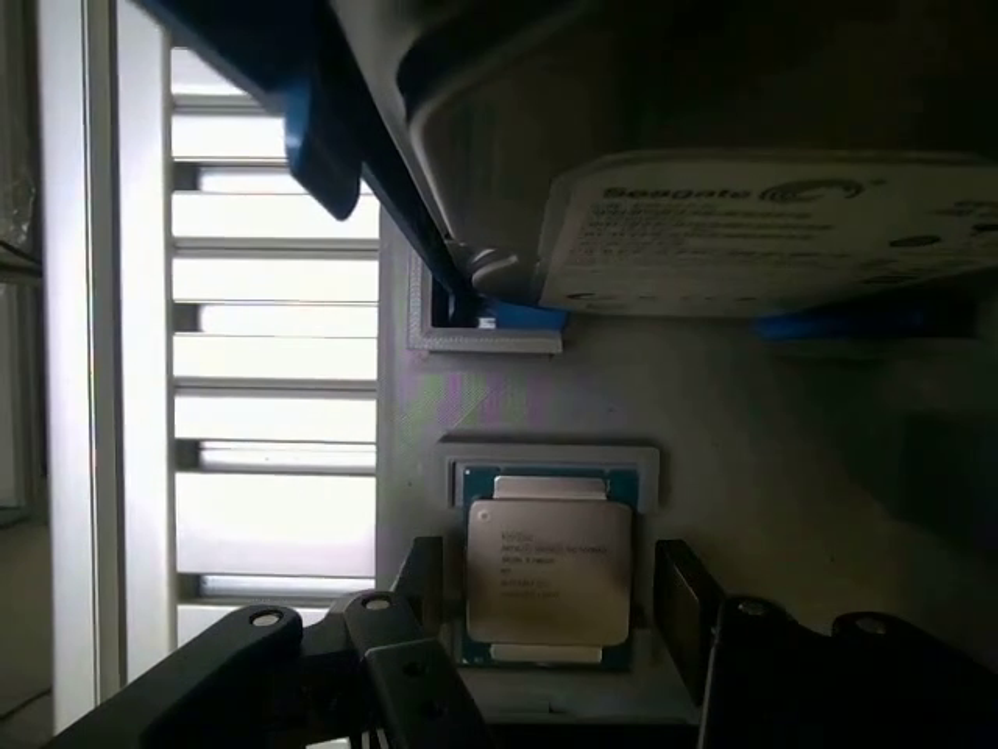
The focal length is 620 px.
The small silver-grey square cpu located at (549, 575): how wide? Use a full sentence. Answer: The physical width of the small silver-grey square cpu located at (549, 575) comes out to 42mm.
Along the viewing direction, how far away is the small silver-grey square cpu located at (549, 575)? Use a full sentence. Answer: The depth at the small silver-grey square cpu located at (549, 575) is 155mm.
